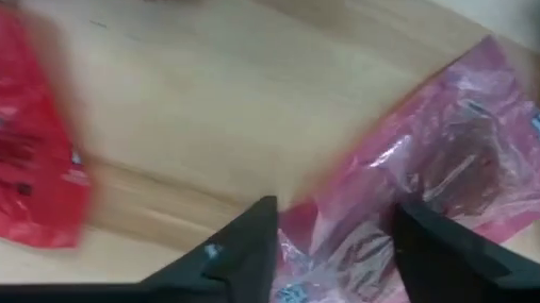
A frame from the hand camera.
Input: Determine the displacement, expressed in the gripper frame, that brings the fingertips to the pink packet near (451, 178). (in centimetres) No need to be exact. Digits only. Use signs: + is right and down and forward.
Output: [3, -1, 0]
